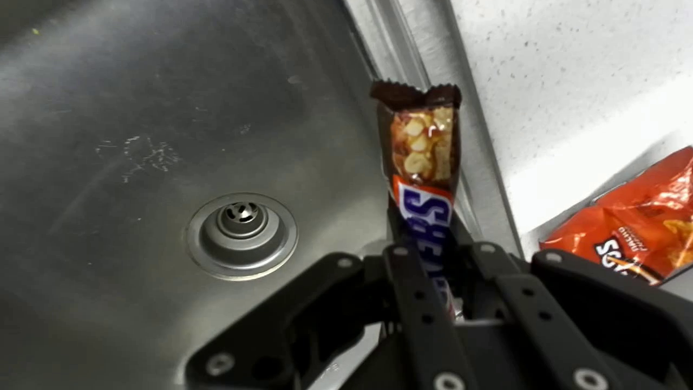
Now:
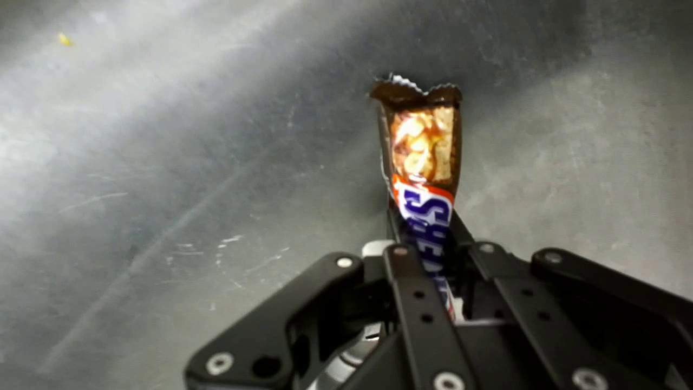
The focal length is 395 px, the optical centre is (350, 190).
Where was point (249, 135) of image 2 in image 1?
[135, 81]
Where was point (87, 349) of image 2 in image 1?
[50, 204]
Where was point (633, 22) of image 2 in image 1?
[326, 30]
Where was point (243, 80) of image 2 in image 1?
[130, 53]
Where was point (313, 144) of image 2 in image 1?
[171, 87]
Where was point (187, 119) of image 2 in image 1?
[101, 72]
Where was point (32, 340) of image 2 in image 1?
[17, 197]
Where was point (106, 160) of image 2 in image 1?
[58, 92]
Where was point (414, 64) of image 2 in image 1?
[219, 47]
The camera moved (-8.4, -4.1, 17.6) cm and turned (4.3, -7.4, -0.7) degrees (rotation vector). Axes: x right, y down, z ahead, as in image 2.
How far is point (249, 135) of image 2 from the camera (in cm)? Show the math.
Match in image 1: (135, 81)
Lens distortion: small
Without the rotation = (135, 81) rotated by (-4.3, 7.4, 0.7) degrees = (201, 116)
Parallax in x = 201 - 249 = -48 px
Pixels from centre = 201 - 350 = -149 px
Depth = (focal length · move right - pixels from centre · move ahead) / parallax = (395 · (-8.4) - (-149) · 17.6) / (-48) = (-3318 - (-2622.4)) / (-48) = -695.6 / (-48) = 14.5 cm
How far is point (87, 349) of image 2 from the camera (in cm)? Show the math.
Match in image 1: (50, 204)
Lens distortion: small
Without the rotation = (50, 204) rotated by (-4.3, 7.4, 0.7) degrees = (122, 228)
Parallax in y = 228 - 349 = -121 px
Pixels from centre = 228 - 190 = 38 px
Depth = (focal length · move down - pixels from centre · move ahead) / parallax = (395 · (-4.1) - 38 · 17.6) / (-121) = (-1619.5 - 668.8) / (-121) = -2288.3 / (-121) = 18.9 cm
